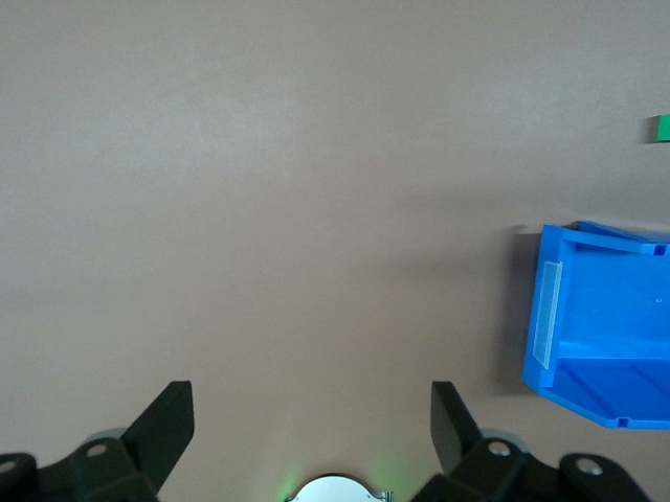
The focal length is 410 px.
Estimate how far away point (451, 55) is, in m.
0.544
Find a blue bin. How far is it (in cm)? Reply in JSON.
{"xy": [599, 334], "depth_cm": 63.5}
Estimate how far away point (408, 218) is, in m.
0.599
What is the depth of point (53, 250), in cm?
62.7
